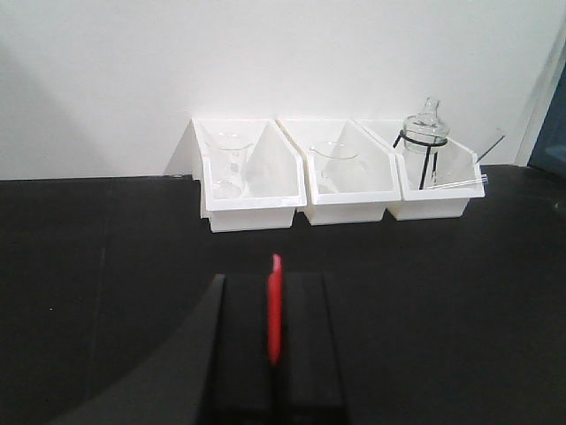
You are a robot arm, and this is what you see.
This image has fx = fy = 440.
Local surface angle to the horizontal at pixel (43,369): 0°
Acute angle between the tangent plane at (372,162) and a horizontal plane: 76°
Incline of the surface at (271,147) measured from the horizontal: 79°
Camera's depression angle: 31°
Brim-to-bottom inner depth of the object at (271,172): 11cm
